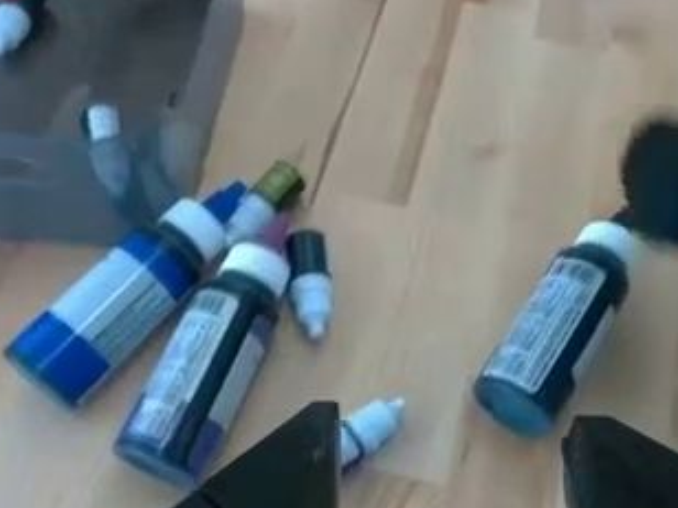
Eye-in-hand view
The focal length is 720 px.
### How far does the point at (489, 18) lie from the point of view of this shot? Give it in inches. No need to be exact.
17 inches.

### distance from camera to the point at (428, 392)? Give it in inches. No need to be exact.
The depth is 12 inches.

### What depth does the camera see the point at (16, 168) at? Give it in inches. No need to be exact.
11 inches, roughly.

